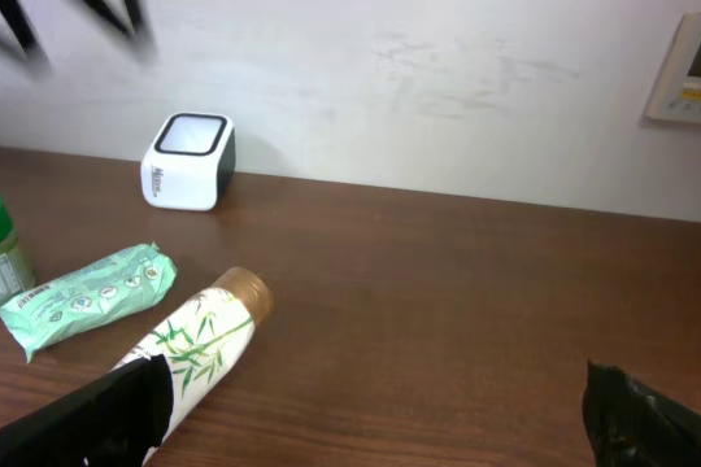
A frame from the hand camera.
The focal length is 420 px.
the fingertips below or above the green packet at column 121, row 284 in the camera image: Below
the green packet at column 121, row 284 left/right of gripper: Left
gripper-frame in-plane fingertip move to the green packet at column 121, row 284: Left by 19.7 cm / down by 10.5 cm
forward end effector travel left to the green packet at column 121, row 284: 21.2 cm
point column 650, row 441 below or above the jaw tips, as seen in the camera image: Below
